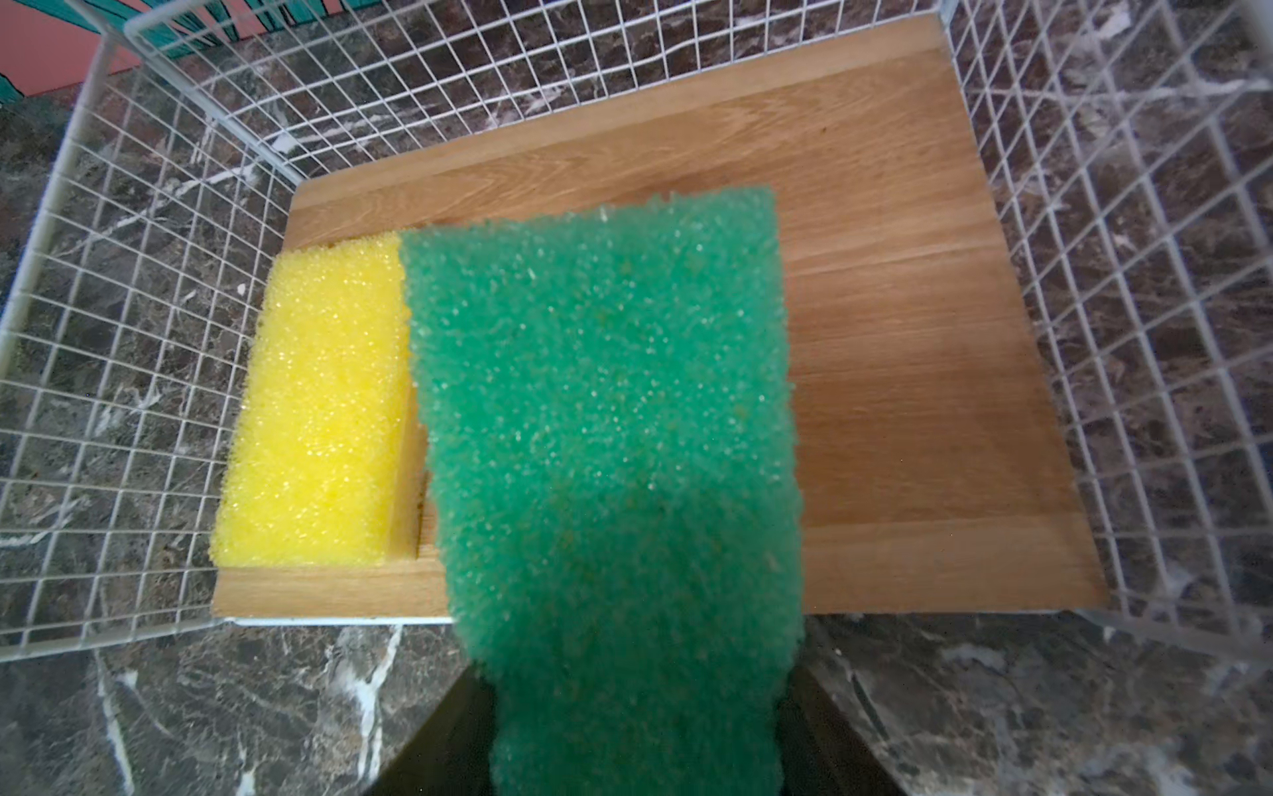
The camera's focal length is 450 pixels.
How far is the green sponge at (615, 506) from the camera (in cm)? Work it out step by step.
Physical size ≈ 6.2 cm
Opposite edges: (437, 525), (798, 487)
Size in the image = √((798 - 437)² + (525 - 487)²) = 363 px
Depth = focal length × physical size / size in the image = 450 × 6.2 / 363 = 7.7 cm
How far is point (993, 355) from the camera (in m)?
0.130
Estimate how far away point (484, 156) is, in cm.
20.0
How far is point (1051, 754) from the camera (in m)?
0.118
